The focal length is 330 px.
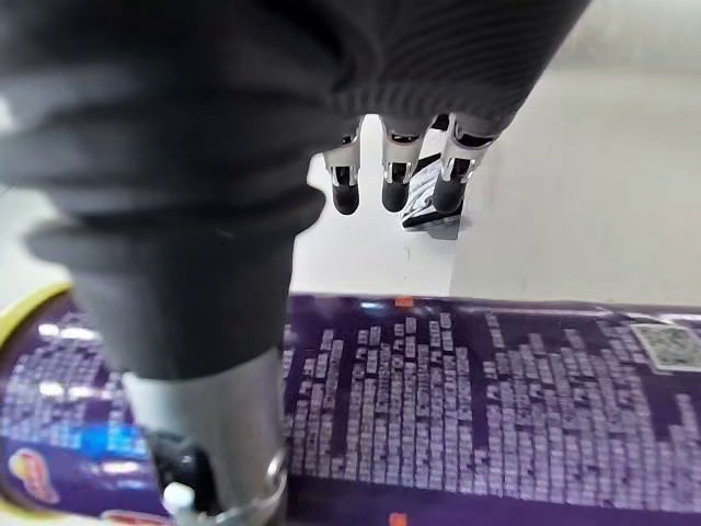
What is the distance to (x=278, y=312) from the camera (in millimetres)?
64

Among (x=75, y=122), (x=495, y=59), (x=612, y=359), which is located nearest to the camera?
(x=75, y=122)

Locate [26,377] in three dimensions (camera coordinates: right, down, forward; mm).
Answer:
(-80, 26, 83)

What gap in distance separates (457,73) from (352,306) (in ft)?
0.198

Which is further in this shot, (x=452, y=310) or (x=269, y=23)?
(x=452, y=310)

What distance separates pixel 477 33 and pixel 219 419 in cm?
8.1

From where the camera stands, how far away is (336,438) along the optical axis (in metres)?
0.078

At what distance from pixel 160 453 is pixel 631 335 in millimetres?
114

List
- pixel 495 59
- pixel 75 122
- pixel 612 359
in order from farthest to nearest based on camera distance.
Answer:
pixel 612 359 > pixel 495 59 > pixel 75 122

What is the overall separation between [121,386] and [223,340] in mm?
46

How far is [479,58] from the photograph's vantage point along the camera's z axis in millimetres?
61

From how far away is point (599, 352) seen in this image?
8.4 cm

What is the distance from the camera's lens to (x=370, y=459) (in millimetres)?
76

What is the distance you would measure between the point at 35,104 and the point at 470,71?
0.069 meters

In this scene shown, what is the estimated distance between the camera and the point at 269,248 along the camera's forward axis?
5.5cm

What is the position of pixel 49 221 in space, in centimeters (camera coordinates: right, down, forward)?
(-4.5, -0.8, 5.1)

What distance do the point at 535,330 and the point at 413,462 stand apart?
0.160 ft

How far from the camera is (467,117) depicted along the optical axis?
9.9cm

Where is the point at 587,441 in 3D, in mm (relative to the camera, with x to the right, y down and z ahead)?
(54, 37, 73)

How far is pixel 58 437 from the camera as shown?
0.079 m

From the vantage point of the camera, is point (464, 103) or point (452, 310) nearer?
point (464, 103)

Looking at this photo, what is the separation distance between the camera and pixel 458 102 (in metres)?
0.071

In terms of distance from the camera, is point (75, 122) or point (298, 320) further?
point (298, 320)
